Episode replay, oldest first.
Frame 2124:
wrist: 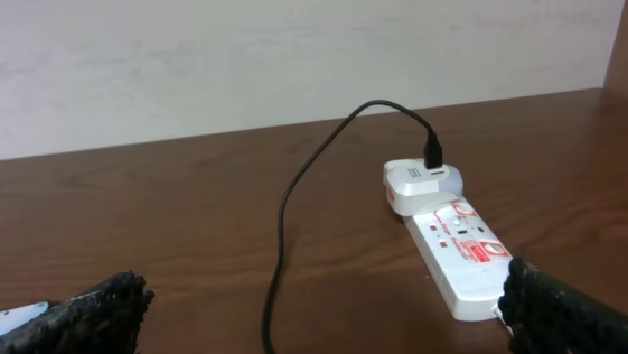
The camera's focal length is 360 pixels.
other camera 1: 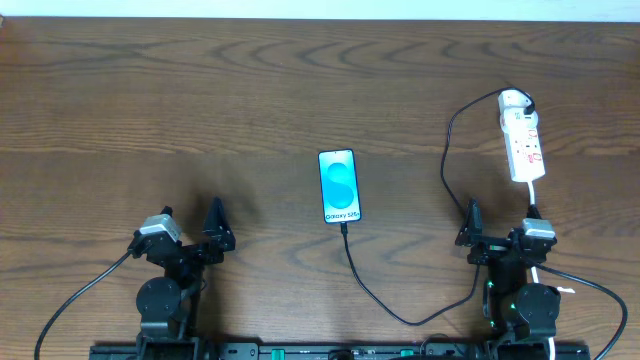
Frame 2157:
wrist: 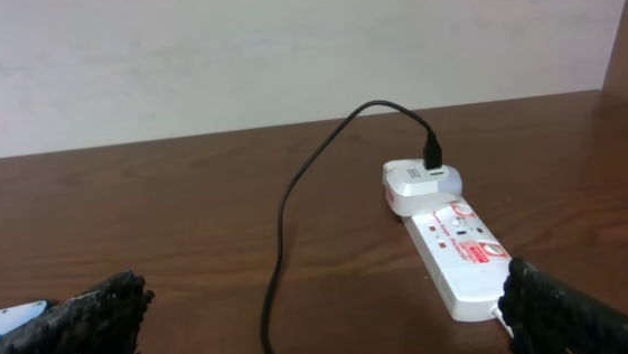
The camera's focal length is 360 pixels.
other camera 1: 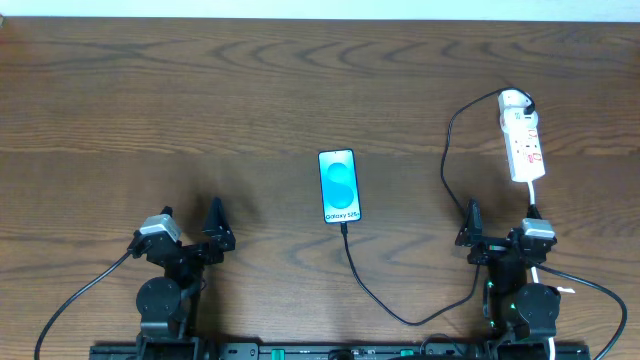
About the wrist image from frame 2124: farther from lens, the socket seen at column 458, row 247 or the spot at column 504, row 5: the spot at column 504, row 5
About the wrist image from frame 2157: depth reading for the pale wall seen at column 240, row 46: 0.54 m
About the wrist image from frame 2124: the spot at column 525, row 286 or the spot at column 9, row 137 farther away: the spot at column 9, row 137
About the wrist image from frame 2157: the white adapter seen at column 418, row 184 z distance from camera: 0.33 m
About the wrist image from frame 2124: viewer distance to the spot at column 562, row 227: 0.35 m
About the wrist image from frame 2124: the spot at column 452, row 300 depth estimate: 0.27 m
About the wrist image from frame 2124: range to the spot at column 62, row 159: 0.58 m
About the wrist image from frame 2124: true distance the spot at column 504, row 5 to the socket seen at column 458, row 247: 0.44 m
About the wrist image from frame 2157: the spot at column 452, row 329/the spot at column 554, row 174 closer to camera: the spot at column 452, row 329
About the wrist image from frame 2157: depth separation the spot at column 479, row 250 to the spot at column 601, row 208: 0.07 m
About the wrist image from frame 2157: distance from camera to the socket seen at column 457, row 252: 0.30 m
